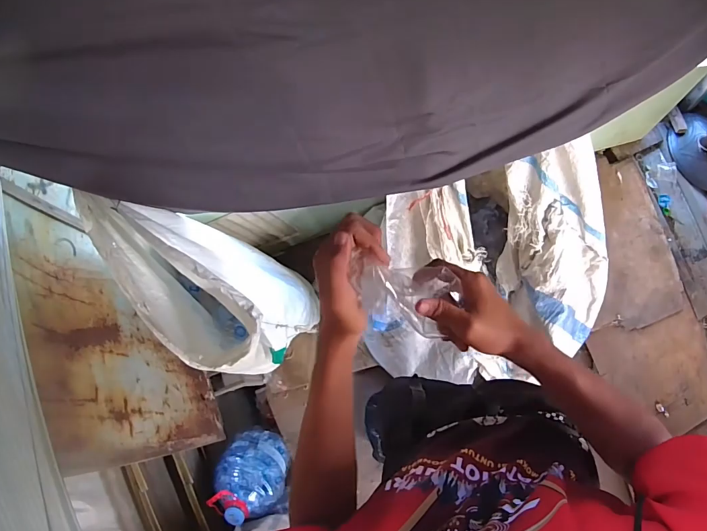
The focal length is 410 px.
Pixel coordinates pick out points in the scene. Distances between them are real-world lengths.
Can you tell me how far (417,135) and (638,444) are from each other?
2.033 ft

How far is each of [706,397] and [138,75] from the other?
1.898 metres

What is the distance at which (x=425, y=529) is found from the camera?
0.291 meters

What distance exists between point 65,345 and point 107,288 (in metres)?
0.272

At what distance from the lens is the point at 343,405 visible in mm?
405

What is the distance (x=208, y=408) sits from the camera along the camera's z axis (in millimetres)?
1309

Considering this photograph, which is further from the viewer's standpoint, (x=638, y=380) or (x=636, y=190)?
(x=636, y=190)

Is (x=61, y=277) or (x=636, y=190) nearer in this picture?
(x=61, y=277)

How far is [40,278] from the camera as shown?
0.791 metres

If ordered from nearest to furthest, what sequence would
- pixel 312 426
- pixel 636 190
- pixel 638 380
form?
pixel 312 426
pixel 638 380
pixel 636 190

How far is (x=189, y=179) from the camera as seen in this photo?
0.614 metres

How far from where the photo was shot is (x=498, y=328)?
0.381 meters

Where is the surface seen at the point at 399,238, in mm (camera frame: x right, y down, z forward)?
(111, -66, 991)

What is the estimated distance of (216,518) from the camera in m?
1.125

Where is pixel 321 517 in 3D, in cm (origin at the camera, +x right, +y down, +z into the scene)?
(-4.2, 26.9, 38.5)

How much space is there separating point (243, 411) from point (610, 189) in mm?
2032

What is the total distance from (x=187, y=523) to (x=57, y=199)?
3.437ft

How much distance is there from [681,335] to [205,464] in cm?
183.1

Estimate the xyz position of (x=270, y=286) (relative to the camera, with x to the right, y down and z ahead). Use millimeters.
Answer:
(-221, 54, 1080)

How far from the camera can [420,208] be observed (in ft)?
2.963

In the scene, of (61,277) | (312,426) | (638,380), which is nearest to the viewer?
(312,426)

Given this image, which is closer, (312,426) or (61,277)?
(312,426)

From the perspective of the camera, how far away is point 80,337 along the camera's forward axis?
860 millimetres
